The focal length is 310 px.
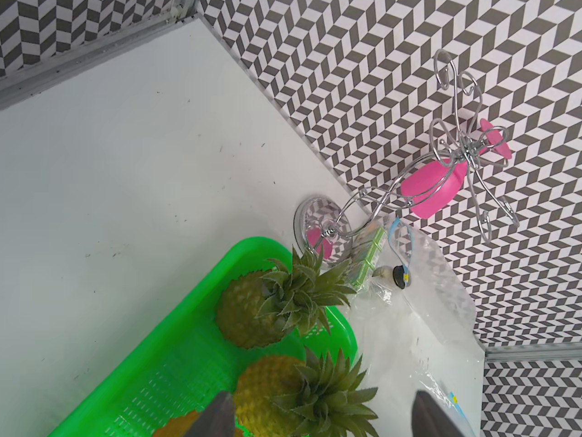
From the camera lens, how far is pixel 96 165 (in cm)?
44.4

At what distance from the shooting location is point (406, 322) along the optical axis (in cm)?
74.7

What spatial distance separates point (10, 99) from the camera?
408 millimetres

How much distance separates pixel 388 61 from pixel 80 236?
0.553 m

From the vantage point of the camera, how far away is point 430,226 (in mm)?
733

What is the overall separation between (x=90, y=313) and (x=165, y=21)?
515mm

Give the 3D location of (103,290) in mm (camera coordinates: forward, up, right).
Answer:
(396, -87, -237)

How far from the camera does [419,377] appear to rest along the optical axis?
2.324ft

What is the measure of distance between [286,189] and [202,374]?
37.0 centimetres

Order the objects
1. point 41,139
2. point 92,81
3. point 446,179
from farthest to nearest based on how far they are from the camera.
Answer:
1. point 446,179
2. point 92,81
3. point 41,139

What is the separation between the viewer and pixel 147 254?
443mm

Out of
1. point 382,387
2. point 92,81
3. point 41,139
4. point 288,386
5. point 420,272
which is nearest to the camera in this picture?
point 288,386

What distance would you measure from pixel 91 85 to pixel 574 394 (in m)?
1.200

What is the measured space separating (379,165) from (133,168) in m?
0.495

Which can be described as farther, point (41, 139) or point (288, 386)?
point (41, 139)

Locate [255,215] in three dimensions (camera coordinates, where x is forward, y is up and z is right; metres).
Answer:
(0.585, 0.004, -0.064)

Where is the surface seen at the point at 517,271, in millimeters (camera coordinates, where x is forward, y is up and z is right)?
(705, -118, 543)

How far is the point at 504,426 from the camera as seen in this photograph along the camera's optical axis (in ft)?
2.603

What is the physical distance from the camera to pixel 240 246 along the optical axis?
41.6cm

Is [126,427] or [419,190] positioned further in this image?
[419,190]

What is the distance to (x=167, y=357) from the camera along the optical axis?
1.318 ft

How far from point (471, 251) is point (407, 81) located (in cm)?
41.9

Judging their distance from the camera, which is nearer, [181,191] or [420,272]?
[181,191]
